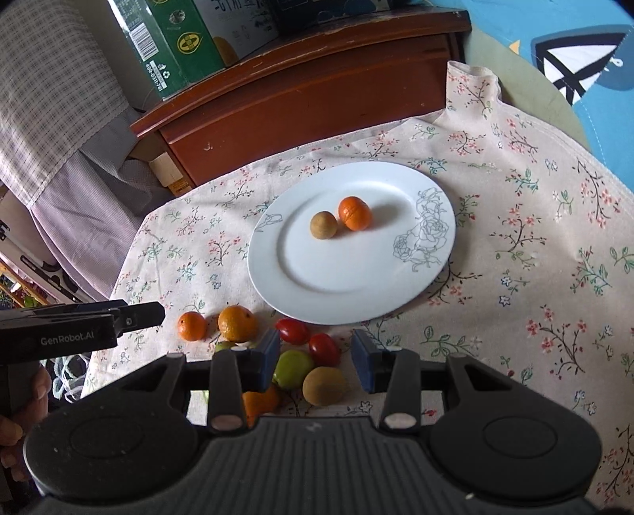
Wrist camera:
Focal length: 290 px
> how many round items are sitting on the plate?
There are two on the plate.
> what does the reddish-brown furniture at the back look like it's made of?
painted or varnished wood
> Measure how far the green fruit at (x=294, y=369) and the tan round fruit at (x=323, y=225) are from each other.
approximately 14 cm
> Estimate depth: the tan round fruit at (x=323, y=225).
approximately 27 cm
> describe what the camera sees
A black two-jaw gripper is over a table with a floral cloth, facing a pile of small colourful fruit-like items and a plate holding two more, with a reddish-brown wooden piece of furniture behind.
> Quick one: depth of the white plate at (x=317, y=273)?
approximately 27 cm
